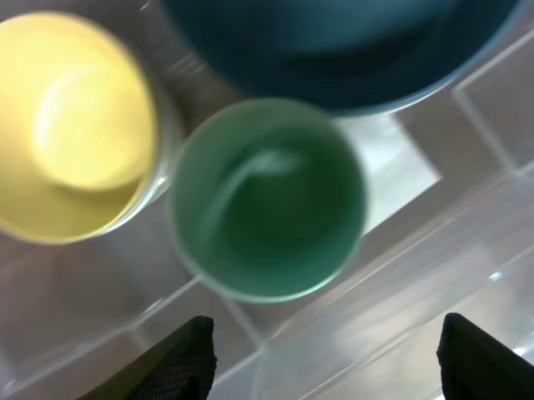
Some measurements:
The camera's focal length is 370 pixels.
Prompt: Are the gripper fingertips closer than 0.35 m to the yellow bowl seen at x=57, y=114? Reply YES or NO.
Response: YES

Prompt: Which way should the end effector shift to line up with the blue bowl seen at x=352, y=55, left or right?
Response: right

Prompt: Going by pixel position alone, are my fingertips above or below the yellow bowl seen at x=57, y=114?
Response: below

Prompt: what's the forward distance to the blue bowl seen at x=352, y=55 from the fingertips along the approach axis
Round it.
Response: 6 in

